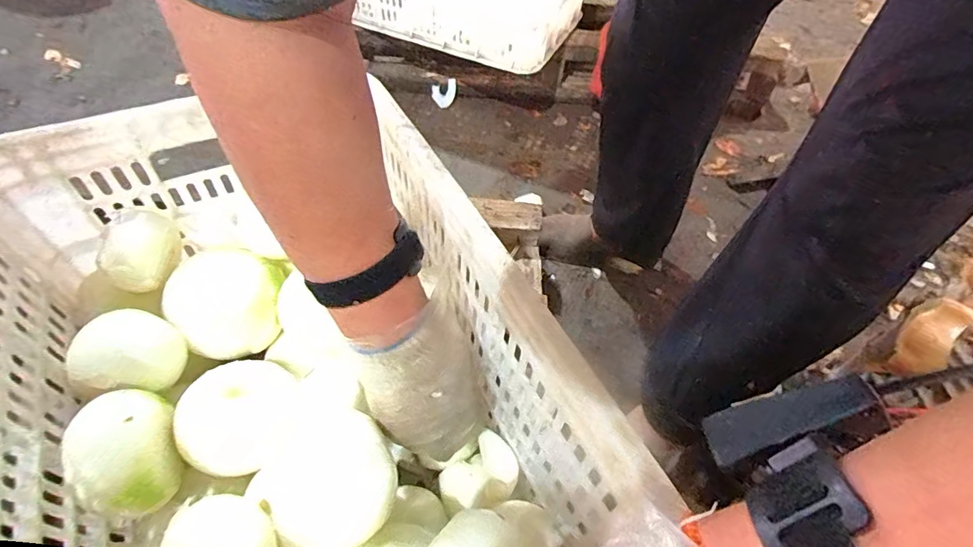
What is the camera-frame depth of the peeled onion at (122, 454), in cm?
38.5
